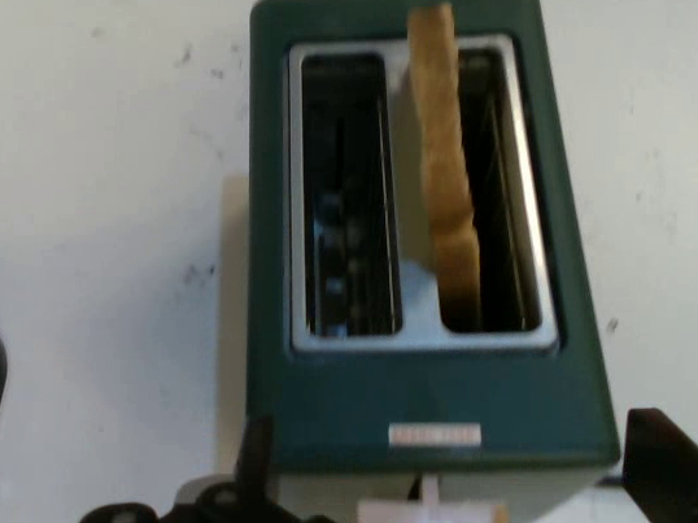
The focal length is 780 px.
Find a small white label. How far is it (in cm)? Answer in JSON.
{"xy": [405, 434], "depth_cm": 26.4}
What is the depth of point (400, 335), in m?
0.28
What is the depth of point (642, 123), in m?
0.50
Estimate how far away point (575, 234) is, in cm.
29.7
